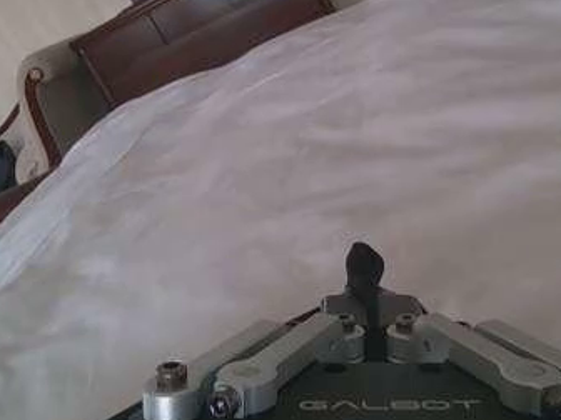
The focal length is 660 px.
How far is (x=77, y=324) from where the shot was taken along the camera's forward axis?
1.685ft

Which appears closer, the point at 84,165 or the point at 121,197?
the point at 121,197

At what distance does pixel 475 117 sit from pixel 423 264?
16.5 cm

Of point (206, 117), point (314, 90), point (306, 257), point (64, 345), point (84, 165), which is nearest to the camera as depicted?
point (306, 257)

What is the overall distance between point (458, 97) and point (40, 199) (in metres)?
0.819

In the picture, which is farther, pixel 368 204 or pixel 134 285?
pixel 134 285

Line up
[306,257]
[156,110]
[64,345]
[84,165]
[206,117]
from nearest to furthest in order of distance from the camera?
[306,257] < [64,345] < [206,117] < [84,165] < [156,110]

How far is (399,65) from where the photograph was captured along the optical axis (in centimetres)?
67.1

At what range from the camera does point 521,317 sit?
27.0 cm

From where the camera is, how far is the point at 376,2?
1.330m

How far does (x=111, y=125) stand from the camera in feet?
4.605

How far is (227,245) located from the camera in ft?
1.626

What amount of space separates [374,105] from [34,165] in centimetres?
276.9

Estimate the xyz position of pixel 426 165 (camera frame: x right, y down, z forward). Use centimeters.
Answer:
(10.2, -3.1, 44.8)

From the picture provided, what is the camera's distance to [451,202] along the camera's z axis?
0.390 m

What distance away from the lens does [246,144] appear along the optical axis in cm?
72.6

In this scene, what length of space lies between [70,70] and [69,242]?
253.2 cm

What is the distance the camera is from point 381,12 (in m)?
1.061

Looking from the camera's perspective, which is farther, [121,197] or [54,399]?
[121,197]

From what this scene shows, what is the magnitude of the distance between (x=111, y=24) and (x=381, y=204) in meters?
2.790

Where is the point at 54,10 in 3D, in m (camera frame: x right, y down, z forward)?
(-1.172, -1.042, 3.429)

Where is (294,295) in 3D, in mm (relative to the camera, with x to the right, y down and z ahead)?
(9, 51, 397)

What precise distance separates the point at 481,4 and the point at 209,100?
49.2cm
